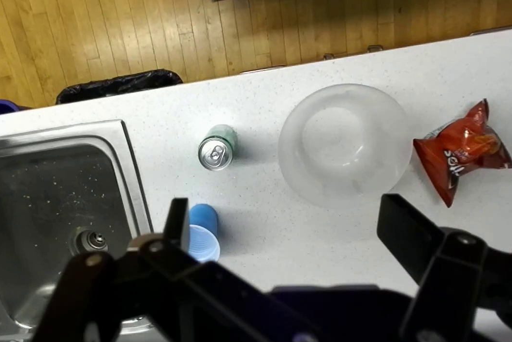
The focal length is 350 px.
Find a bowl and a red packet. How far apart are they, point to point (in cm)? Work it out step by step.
Bowl: at (342, 146), depth ≈ 62.6 cm
Red packet: at (465, 150), depth ≈ 55.7 cm
Offset across the image ≈ 17.1 cm
Depth offset = 62.6 − 55.7 = 6.9 cm
Total distance = √(offset across the image² + depth offset²) = √(17.1² + 6.9²) = 18.4 cm
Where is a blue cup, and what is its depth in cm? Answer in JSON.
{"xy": [204, 233], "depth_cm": 58.0}
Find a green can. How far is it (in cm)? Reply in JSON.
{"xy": [218, 146], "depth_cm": 54.2}
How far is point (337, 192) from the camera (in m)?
0.614
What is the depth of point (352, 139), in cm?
62.0
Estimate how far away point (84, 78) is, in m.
1.530
